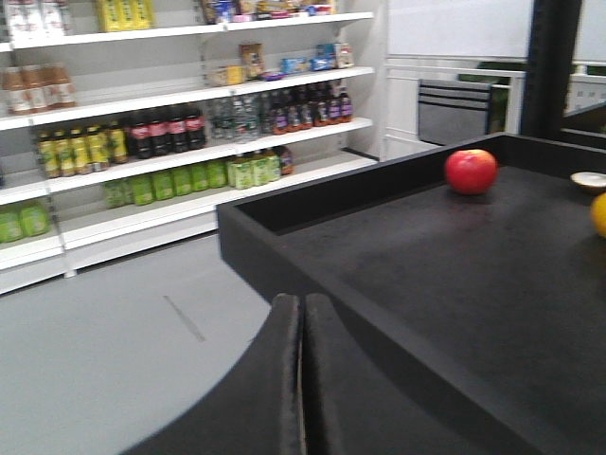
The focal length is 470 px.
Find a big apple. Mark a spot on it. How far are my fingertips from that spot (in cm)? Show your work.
Where the fingertips would meet: pixel (301, 331), depth ≈ 12.0 cm
Big apple: pixel (470, 170), depth ≈ 89.6 cm
Ahead = object depth − fingertip depth = 89.6 − 12.0 = 77.6 cm
Right of the fingertips ≈ 32.2 cm
Down from the fingertips ≈ -11.5 cm
Straight-line distance = √(ahead² + right² + down²) = √(77.6² + 32.2² + (-11.5)²) = 84.8 cm
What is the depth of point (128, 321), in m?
1.814
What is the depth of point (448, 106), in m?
2.120
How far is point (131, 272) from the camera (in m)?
2.179
